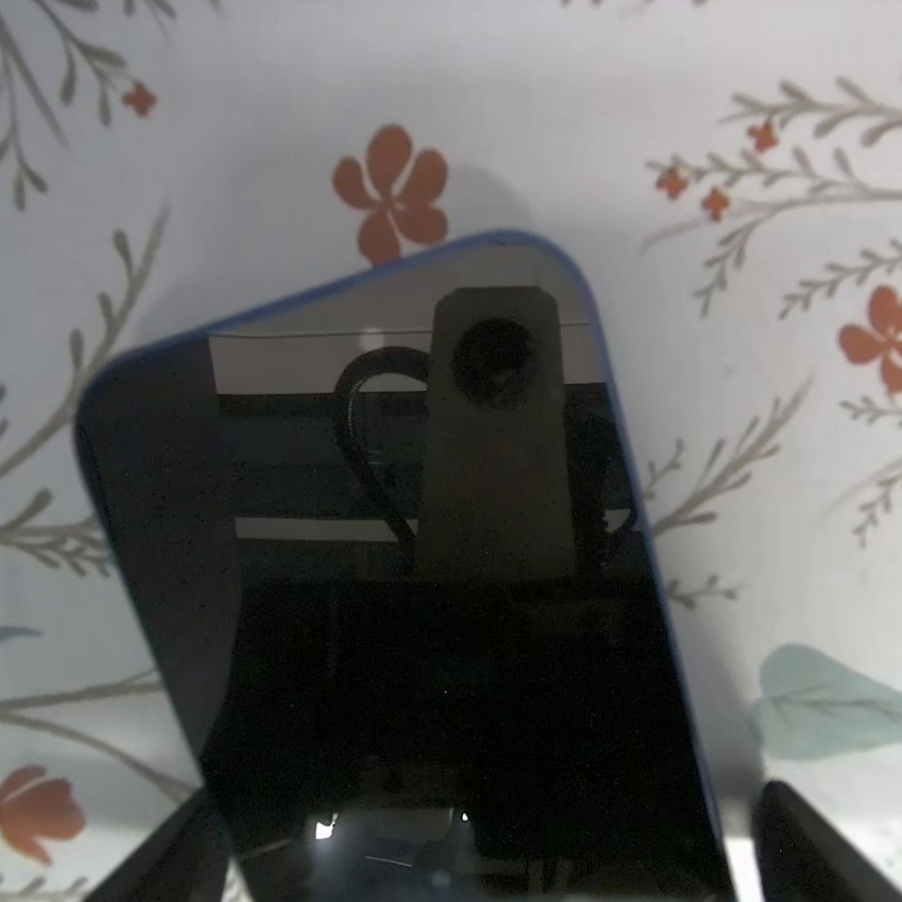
I need to know whether the blue-rimmed phone located at [420, 591] is less than 20 mm from the hand's fingertips. Write 1 for yes and 0 for no.
0

